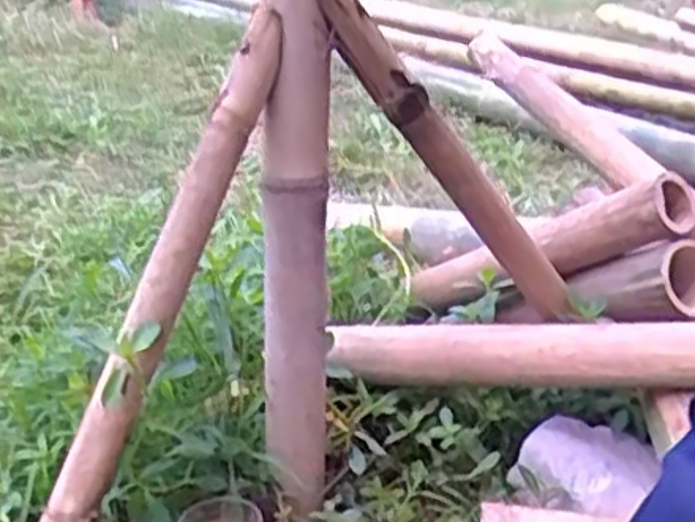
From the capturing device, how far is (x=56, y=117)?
5.612 ft

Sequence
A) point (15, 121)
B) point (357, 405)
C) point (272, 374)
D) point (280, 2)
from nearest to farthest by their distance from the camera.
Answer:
point (280, 2) < point (272, 374) < point (357, 405) < point (15, 121)

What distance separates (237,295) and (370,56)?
0.927ft

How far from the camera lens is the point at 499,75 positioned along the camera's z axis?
4.033ft

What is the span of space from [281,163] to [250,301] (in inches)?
8.63

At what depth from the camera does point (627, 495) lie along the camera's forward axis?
2.961 ft

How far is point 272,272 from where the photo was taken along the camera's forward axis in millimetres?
808

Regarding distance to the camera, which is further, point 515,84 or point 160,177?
point 160,177

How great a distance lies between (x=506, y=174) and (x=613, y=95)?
1.474 ft

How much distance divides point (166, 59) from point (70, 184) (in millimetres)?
621

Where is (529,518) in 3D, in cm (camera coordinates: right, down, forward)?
(16.3, 22.9, 85.3)

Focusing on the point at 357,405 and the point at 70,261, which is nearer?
the point at 357,405

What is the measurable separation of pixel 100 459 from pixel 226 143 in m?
0.266

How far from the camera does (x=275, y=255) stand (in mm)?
801

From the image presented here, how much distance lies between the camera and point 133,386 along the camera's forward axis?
0.736 m

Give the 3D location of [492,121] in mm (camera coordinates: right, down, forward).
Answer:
(277, -267, 1860)

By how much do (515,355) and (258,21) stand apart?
40.5cm

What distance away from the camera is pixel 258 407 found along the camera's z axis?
0.924m

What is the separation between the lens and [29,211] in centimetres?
138.7

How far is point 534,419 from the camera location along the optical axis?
100.0cm

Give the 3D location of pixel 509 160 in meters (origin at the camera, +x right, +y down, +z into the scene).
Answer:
(0.288, -0.178, 1.724)

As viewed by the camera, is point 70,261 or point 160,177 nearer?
point 70,261

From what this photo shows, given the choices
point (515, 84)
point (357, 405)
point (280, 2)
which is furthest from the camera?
point (515, 84)
